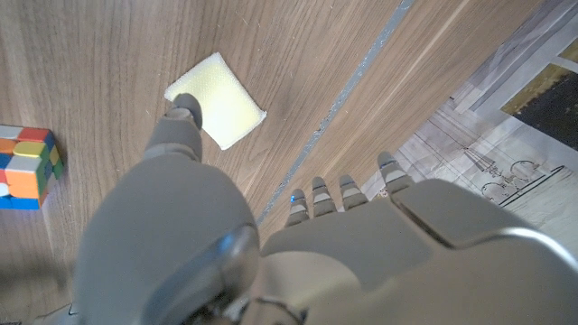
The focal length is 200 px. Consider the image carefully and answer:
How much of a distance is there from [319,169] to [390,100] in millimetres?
185

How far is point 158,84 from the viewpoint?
0.228m

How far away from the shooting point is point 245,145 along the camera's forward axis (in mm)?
332

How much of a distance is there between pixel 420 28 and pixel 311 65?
0.176 meters

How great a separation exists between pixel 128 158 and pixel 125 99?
0.280 ft

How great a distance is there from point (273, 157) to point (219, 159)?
0.314 ft

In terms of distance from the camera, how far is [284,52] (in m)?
0.253

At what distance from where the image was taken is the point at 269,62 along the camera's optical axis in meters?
0.255

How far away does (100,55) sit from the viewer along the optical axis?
195 millimetres

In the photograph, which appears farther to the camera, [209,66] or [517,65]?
[517,65]

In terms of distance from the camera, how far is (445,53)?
0.348m

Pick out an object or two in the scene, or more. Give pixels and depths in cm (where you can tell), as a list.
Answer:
- sponge [217,110]: 25.8 cm
- multicoloured cube [29,167]

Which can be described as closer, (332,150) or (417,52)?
(417,52)

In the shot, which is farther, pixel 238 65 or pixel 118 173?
pixel 118 173

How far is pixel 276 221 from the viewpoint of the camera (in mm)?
546

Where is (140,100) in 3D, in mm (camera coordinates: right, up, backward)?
(-167, 72, -233)

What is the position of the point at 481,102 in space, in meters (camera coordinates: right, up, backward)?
(0.383, 0.117, -0.390)

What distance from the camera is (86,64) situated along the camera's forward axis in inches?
7.72
